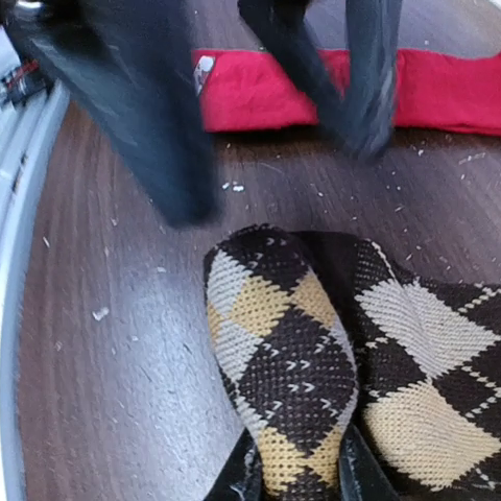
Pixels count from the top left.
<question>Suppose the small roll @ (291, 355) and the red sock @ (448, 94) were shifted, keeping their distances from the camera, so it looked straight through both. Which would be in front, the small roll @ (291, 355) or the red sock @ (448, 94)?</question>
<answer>The small roll.</answer>
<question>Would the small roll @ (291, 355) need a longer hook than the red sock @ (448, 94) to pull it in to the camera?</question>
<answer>No.</answer>
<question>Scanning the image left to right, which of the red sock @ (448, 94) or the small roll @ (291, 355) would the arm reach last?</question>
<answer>The red sock.</answer>
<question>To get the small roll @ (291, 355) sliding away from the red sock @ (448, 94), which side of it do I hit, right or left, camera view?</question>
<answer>Right.</answer>
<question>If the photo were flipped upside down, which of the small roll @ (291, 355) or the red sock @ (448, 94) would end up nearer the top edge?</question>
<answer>The small roll.</answer>
